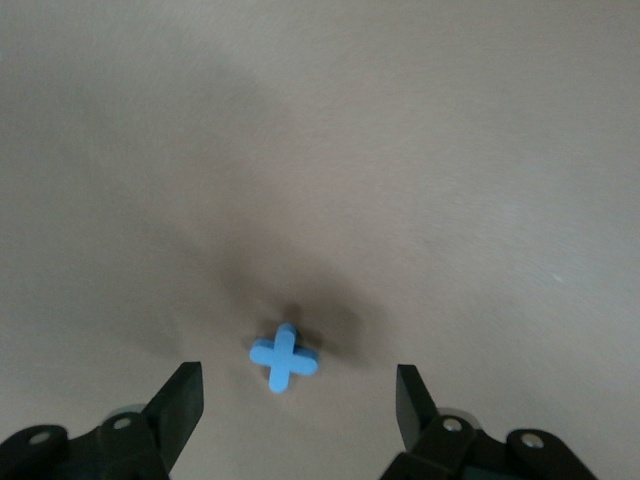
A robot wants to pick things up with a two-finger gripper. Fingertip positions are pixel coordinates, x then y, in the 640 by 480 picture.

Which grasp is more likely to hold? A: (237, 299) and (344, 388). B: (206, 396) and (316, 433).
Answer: A

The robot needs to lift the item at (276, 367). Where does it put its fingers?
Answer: [[256, 308], [308, 396]]

